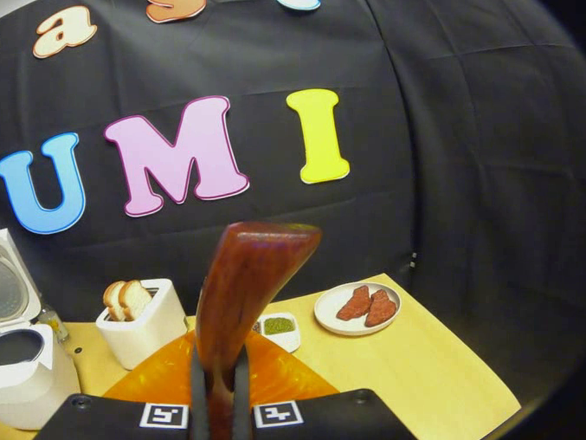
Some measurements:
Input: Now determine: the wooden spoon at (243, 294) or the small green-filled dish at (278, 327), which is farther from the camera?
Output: small green-filled dish
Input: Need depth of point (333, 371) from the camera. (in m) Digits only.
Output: 0.431
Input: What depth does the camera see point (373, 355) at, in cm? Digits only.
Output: 44.9
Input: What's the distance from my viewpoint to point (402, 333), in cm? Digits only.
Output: 48.9
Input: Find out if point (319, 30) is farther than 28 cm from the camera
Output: Yep
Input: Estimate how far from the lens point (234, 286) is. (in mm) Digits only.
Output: 82
